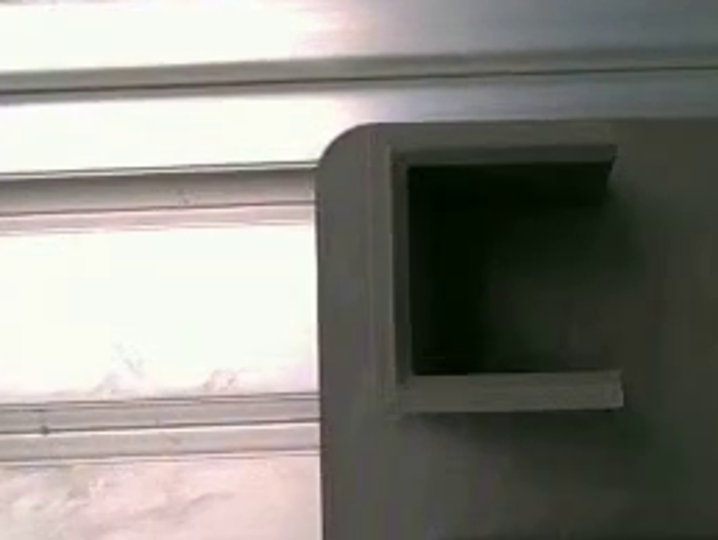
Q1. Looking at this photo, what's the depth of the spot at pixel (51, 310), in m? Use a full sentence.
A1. From the lens, the spot at pixel (51, 310) is about 0.201 m away.

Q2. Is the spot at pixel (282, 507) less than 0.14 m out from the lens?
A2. no

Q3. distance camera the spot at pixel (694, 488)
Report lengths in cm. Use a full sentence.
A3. The range from the camera to the spot at pixel (694, 488) is 17.5 cm.

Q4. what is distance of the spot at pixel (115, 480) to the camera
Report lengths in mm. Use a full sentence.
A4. The spot at pixel (115, 480) is at a depth of 197 mm.

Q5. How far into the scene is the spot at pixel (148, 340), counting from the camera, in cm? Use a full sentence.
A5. The spot at pixel (148, 340) lies at roughly 19.8 cm from the camera.

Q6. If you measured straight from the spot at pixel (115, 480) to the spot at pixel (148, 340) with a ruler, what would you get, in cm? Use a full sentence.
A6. distance from the spot at pixel (115, 480) to the spot at pixel (148, 340) is roughly 2.5 cm

